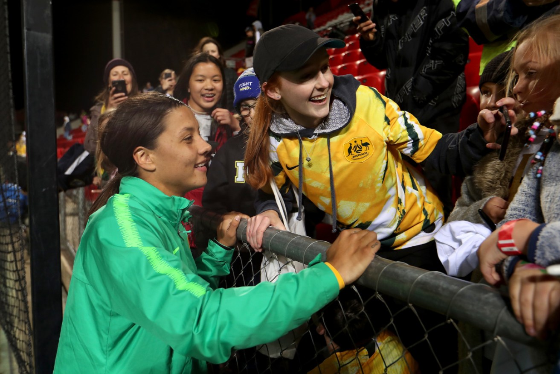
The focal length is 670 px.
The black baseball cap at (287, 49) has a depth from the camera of 1.9m.
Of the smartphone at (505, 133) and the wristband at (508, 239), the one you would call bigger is the smartphone.
